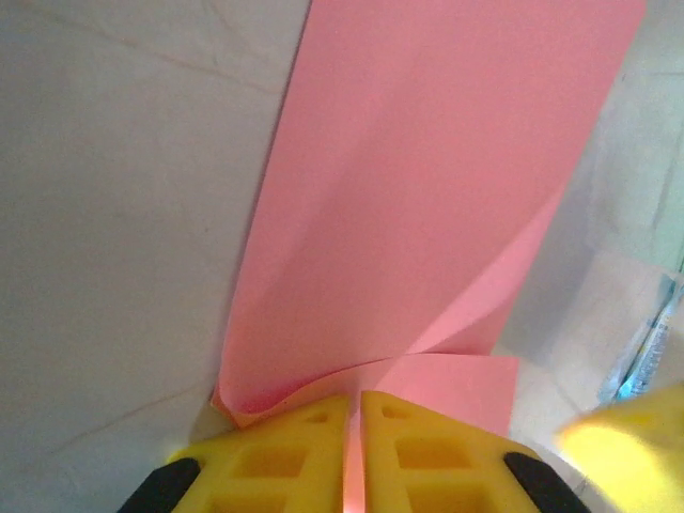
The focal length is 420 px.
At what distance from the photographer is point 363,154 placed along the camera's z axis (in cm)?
7.0

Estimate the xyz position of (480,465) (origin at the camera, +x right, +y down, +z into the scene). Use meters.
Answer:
(0.020, 0.031, 0.061)

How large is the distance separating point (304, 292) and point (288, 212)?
0.051 feet

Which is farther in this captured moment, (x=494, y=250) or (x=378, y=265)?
(x=494, y=250)

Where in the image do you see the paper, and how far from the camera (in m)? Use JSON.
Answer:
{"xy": [426, 183], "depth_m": 0.085}

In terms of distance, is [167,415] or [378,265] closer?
[167,415]

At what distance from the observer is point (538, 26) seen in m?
0.09

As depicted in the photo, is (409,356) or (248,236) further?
(409,356)

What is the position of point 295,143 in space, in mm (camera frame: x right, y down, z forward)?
(-7, -16, 60)

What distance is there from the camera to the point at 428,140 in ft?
0.26

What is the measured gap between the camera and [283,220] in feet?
0.21

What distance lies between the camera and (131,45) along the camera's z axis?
0.04 m

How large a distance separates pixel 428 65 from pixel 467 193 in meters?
0.03

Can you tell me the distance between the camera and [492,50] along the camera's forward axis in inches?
3.29

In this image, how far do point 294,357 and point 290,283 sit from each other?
0.02 meters

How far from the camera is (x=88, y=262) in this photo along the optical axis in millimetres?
47

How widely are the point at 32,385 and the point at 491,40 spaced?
0.09m

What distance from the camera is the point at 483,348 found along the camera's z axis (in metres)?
0.13
